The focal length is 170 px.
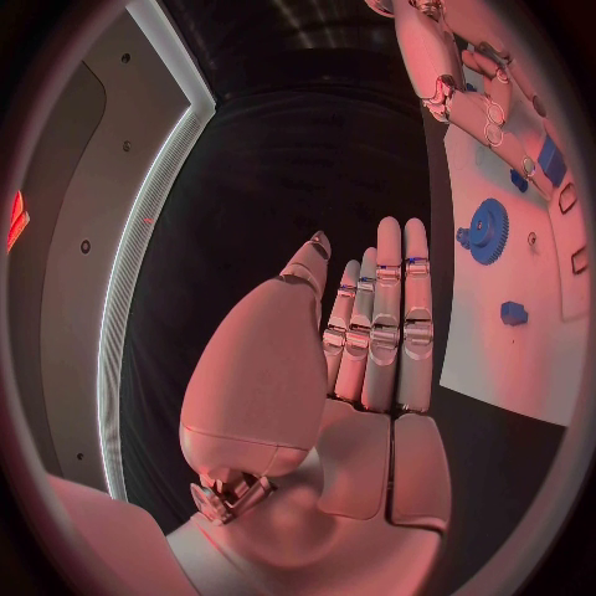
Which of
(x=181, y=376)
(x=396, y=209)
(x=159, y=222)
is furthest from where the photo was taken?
(x=159, y=222)

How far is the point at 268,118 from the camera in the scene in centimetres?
79.1

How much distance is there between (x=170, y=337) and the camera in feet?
2.408

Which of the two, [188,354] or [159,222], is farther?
[159,222]

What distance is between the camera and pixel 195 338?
690 millimetres

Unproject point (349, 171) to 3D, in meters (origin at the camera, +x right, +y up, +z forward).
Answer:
(0.205, 0.425, 0.612)

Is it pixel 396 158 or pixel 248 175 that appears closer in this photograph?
pixel 396 158

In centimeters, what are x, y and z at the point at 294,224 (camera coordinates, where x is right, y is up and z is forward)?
(-2.2, 23.6, 63.9)

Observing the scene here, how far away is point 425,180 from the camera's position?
525 millimetres

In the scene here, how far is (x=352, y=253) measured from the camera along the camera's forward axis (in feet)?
1.853

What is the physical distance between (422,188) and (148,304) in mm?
1560

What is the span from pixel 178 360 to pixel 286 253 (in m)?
0.685

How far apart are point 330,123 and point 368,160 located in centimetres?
28.6

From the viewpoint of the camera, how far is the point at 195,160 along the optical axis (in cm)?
92.7

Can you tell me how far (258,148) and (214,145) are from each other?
0.437m

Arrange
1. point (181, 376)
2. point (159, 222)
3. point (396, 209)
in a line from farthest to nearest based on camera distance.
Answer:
point (159, 222) > point (181, 376) > point (396, 209)

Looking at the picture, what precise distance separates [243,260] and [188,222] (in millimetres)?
500

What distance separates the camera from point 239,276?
674 millimetres

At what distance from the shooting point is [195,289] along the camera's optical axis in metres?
0.729

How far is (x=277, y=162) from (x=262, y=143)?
18.6cm

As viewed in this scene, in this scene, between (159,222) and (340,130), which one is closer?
(340,130)

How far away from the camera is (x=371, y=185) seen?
0.580m

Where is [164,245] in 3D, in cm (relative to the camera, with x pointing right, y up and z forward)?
(-87.9, 28.0, 86.3)
